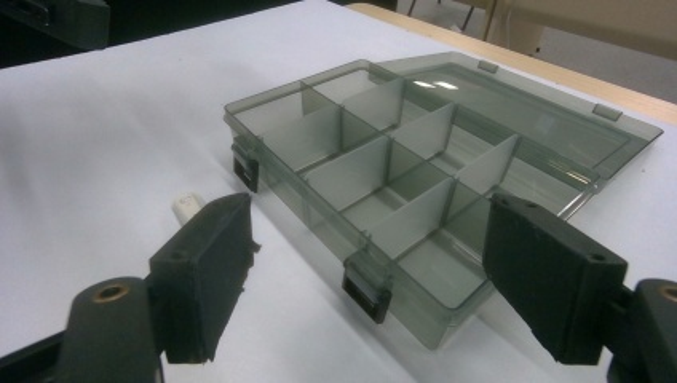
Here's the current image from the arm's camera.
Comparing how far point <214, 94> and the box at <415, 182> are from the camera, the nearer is the box at <415, 182>.
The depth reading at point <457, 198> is 18.8 cm.
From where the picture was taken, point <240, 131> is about 22.5 cm away.
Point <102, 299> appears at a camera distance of 6.3 cm.
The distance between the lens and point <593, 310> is 6.5 cm.
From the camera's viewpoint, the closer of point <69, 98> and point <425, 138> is point <425, 138>.
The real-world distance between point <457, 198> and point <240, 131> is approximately 14.0 cm.
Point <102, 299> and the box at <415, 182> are 17.4 cm apart.
